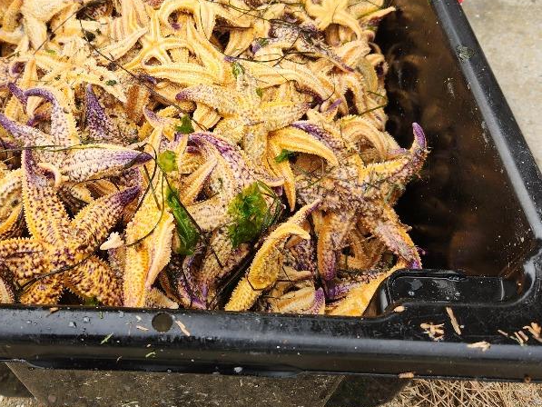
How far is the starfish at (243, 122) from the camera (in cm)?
48.3
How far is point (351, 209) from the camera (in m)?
0.472
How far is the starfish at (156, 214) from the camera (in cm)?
40.5
